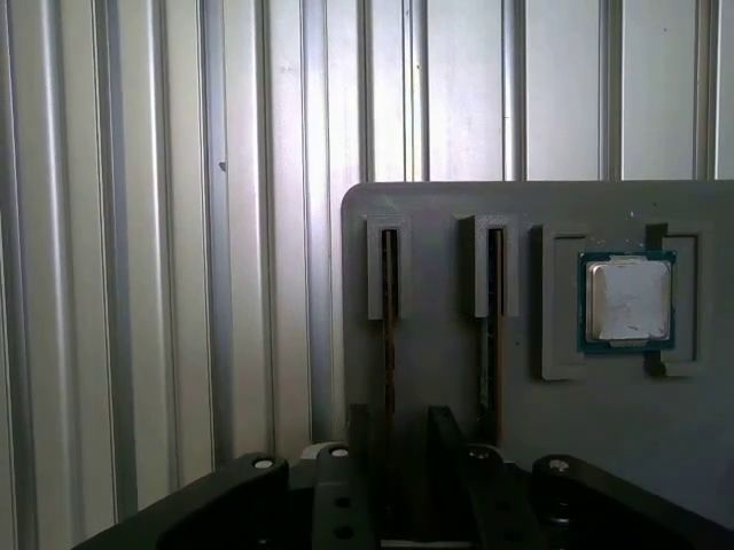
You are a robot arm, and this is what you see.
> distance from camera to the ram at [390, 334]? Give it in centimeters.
From the lens, the ram at [390, 334] is about 15.9cm away.
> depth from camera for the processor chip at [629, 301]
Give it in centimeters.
The distance from the camera to the processor chip at [629, 301] is 16.4cm.
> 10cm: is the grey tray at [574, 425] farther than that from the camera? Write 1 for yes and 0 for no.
1
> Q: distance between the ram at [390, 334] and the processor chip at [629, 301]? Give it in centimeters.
The ram at [390, 334] and the processor chip at [629, 301] are 8.8cm apart.
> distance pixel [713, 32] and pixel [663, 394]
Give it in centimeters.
The vector from pixel [713, 32] to pixel [663, 394] has a length of 14.7cm.
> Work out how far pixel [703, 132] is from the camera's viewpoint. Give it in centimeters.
The camera is separated from pixel [703, 132] by 18.2cm.
